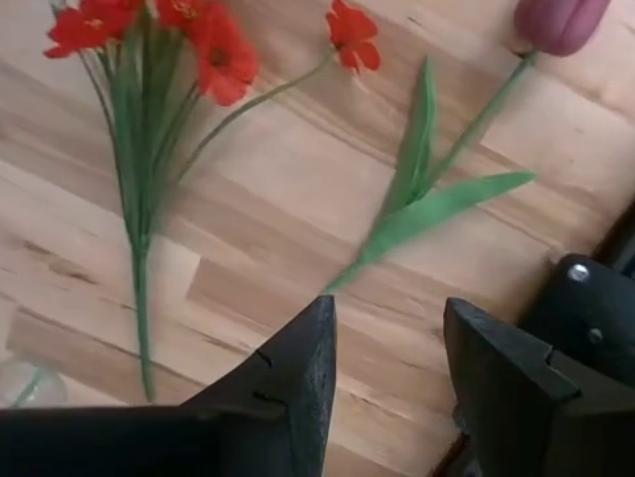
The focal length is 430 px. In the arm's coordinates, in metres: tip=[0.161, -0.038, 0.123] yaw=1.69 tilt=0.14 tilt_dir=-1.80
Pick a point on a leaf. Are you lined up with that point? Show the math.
Leaf: pixel (417, 145)
Going straight down, the gripper lands at: (406, 202)
Error right in the image: about 0.004 m
Error up in the image: about 0.029 m
Image right, in the arm's axes = (cos(yaw), sin(yaw)) = (cos(1.69), sin(1.69)) = (-0.119, 0.993)
Image up, in the arm's axes = (-sin(yaw), cos(yaw)) = (-0.993, -0.119)
Move = error right * image right + error up * image up = 0.004 * (-0.119, 0.993) + 0.029 * (-0.993, -0.119) = (-0.029, 0.001) m
Goal = tip + move = (0.161, -0.038) + (-0.029, 0.001) = (0.132, -0.037) m
Distance to move = sqrt((-0.029)^2 + 0.001^2) = 0.029 m
Lined up (within 0.02 m)? 0.029 >= 0.02, so no
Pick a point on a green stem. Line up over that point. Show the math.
Green stem: pixel (494, 106)
Going straight down, the gripper lands at: (406, 202)
Error right in the image: about 0.043 m
Error up in the image: about 0.048 m
Image right, in the arm's axes = (cos(yaw), sin(yaw)) = (cos(1.69), sin(1.69)) = (-0.119, 0.993)
Image up, in the arm's axes = (-sin(yaw), cos(yaw)) = (-0.993, -0.119)
Move = error right * image right + error up * image up = 0.043 * (-0.119, 0.993) + 0.048 * (-0.993, -0.119) = (-0.053, 0.037) m
Goal = tip + move = (0.161, -0.038) + (-0.053, 0.037) = (0.108, -0.001) m
Distance to move = sqrt((-0.053)^2 + 0.037^2) = 0.065 m
Lined up before the move (within 0.02 m)? 0.065 >= 0.02, so no
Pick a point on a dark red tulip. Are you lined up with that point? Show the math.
Dark red tulip: pixel (554, 21)
Going straight down, the gripper lands at: (406, 202)
Error right in the image: about 0.060 m
Error up in the image: about 0.083 m
Image right, in the arm's axes = (cos(yaw), sin(yaw)) = (cos(1.69), sin(1.69)) = (-0.119, 0.993)
Image up, in the arm's axes = (-sin(yaw), cos(yaw)) = (-0.993, -0.119)
Move = error right * image right + error up * image up = 0.060 * (-0.119, 0.993) + 0.083 * (-0.993, -0.119) = (-0.090, 0.050) m
Goal = tip + move = (0.161, -0.038) + (-0.090, 0.050) = (0.071, 0.012) m
Distance to move = sqrt((-0.090)^2 + 0.050^2) = 0.103 m
Lined up (within 0.02 m)? 0.103 >= 0.02, so no
